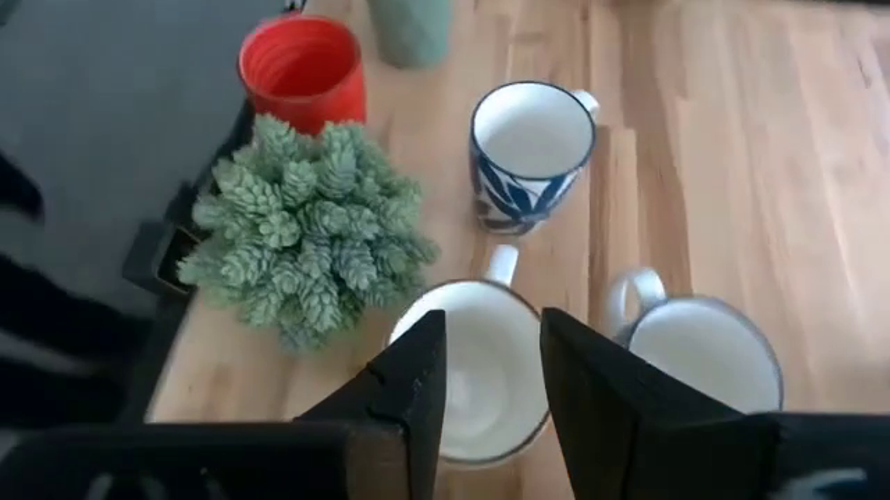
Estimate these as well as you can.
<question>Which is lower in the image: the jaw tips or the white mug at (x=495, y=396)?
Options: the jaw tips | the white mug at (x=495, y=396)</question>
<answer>the white mug at (x=495, y=396)</answer>
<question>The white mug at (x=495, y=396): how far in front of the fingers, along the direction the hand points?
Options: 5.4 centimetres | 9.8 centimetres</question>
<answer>9.8 centimetres</answer>
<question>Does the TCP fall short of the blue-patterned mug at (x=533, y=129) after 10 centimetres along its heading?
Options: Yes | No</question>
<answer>Yes</answer>
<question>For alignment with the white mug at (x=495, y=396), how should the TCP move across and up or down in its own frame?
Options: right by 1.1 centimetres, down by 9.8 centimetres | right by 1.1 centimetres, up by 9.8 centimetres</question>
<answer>right by 1.1 centimetres, down by 9.8 centimetres</answer>
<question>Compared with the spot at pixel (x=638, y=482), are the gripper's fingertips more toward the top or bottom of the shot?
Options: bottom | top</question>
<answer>top</answer>
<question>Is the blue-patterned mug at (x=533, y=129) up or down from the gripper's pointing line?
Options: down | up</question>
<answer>up</answer>
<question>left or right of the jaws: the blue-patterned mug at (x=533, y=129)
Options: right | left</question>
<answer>right</answer>
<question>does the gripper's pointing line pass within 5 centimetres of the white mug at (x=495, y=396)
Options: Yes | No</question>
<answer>No</answer>
